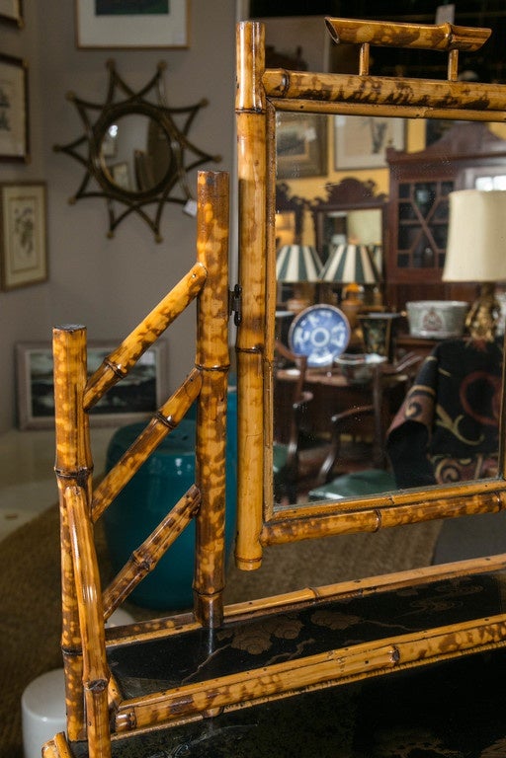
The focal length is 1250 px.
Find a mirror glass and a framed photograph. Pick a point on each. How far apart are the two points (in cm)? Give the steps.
Mirror glass: at (135, 153), depth: about 465.4 cm
Framed photograph: at (115, 400), depth: about 473.9 cm
Gap across the image: about 92.2 cm
Depth gap = 473.9 - 465.4 = 8.5 cm
Total distance = sqrt(gap across the image^2 + depth gap^2) = sqrt(92.2^2 + 8.5^2) = 92.6 cm
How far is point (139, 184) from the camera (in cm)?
468.4
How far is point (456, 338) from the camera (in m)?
2.014
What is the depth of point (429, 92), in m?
1.726
